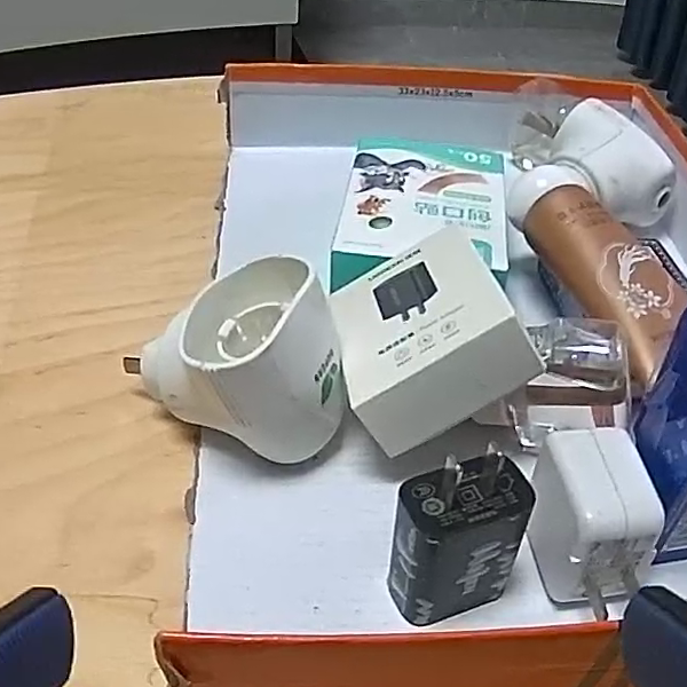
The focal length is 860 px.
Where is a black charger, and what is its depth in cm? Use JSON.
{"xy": [458, 536], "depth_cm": 21.7}
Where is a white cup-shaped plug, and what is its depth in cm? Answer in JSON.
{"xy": [258, 364], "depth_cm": 24.4}
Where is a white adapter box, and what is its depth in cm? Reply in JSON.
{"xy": [435, 336], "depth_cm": 26.2}
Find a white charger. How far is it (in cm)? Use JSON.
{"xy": [595, 524], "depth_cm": 22.4}
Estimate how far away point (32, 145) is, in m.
0.46
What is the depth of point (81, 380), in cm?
31.6
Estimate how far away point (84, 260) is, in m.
0.37
